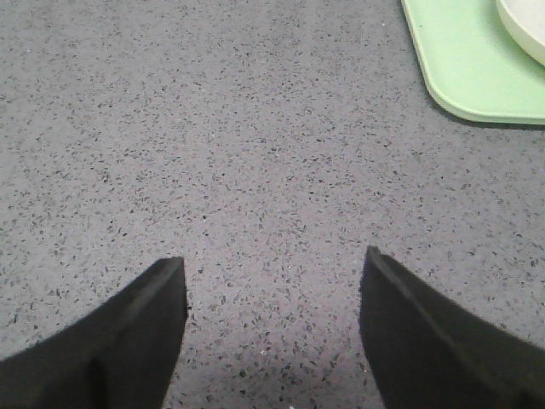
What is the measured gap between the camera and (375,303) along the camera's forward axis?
106mm

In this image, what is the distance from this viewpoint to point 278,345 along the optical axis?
200 millimetres

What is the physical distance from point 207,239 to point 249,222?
26 mm

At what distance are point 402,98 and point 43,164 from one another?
24.6cm

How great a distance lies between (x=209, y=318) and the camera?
20.6 centimetres

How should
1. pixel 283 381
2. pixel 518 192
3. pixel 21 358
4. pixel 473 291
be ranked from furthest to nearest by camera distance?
pixel 518 192, pixel 473 291, pixel 283 381, pixel 21 358

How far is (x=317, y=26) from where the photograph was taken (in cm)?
35.6

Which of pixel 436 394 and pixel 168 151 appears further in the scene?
pixel 168 151

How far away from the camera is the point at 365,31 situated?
0.355 meters

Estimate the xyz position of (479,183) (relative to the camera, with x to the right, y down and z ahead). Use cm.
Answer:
(13.0, -0.1, 26.6)

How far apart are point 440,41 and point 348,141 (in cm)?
14.3

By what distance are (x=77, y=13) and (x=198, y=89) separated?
13.7 centimetres

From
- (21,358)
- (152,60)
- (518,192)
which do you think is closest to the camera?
(21,358)

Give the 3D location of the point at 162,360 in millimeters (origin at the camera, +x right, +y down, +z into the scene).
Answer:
(-26, 40, 98)

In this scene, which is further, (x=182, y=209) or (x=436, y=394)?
(x=182, y=209)

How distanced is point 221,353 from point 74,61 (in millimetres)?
239

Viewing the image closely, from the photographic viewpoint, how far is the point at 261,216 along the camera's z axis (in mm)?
242

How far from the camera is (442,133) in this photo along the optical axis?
0.290 meters

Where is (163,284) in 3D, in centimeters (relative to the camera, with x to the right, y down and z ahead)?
(-2.6, 2.3, 9.8)

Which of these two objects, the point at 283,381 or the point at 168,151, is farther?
the point at 168,151

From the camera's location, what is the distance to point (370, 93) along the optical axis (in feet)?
1.017

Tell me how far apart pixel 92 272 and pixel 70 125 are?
0.109 meters

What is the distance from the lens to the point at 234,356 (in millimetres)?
196
